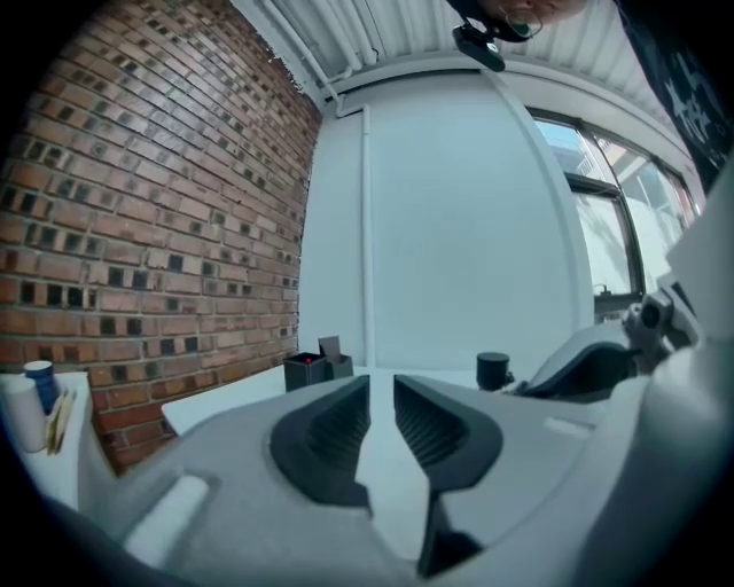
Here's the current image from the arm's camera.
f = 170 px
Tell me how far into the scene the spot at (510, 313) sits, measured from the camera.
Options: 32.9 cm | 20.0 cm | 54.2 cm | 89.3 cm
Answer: 54.2 cm
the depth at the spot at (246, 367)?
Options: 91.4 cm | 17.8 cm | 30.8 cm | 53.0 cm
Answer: 53.0 cm
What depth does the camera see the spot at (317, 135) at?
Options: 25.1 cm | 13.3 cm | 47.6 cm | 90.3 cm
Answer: 90.3 cm
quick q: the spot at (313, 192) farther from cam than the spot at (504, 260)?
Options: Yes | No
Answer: Yes
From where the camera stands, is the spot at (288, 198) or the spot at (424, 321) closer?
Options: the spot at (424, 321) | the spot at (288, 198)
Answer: the spot at (424, 321)
